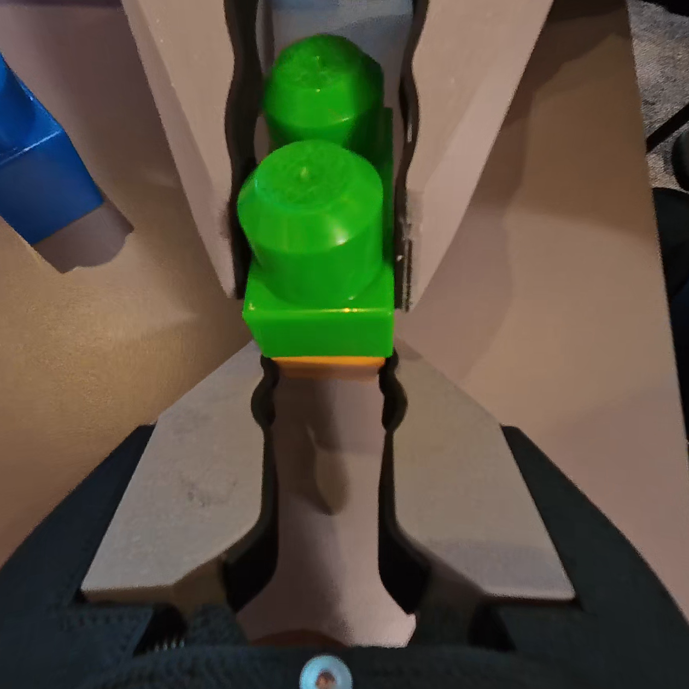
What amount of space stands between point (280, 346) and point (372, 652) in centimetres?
6.7

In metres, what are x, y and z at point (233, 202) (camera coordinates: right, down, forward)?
(-0.022, -0.028, 0.089)

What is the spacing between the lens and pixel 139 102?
0.186 metres

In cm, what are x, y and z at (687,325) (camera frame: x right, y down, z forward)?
(28.2, -1.4, 37.5)

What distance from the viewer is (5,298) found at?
0.505ft

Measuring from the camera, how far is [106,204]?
171 millimetres

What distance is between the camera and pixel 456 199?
89 mm

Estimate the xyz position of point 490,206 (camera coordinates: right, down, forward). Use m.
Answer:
(0.066, -0.062, 0.209)

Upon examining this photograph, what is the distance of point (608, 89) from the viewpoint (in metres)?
0.244

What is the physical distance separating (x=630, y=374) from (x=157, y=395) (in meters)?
0.198

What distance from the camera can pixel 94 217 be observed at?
0.554ft

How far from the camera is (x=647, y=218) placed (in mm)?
226

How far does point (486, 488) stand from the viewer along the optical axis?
78mm

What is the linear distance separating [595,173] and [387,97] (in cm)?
10.8

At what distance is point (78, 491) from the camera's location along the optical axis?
0.245ft

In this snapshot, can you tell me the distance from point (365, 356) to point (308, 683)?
6.9cm
